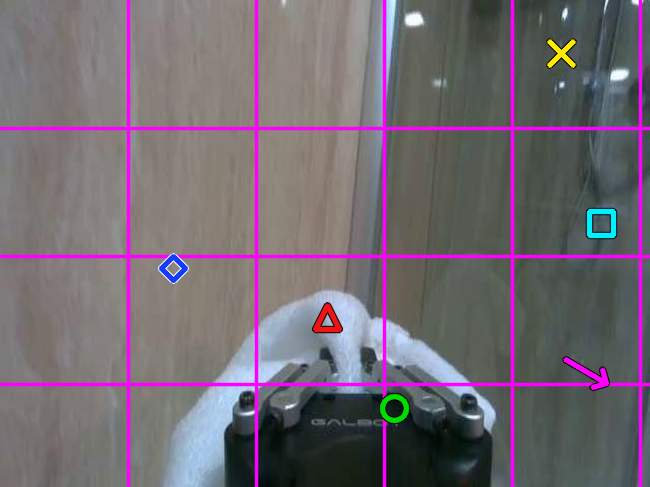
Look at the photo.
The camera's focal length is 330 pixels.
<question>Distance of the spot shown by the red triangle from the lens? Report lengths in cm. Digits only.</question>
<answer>18.3</answer>
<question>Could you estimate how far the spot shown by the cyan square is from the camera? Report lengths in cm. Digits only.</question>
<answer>39.6</answer>
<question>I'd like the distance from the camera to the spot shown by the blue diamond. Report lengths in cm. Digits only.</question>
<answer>28.0</answer>
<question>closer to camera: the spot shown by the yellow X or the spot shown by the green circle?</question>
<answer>spot shown by the green circle</answer>
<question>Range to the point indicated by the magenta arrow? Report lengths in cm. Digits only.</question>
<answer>39.1</answer>
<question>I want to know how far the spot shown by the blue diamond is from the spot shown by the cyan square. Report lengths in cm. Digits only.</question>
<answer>47.9</answer>
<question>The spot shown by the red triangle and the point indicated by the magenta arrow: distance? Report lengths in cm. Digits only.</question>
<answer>40.5</answer>
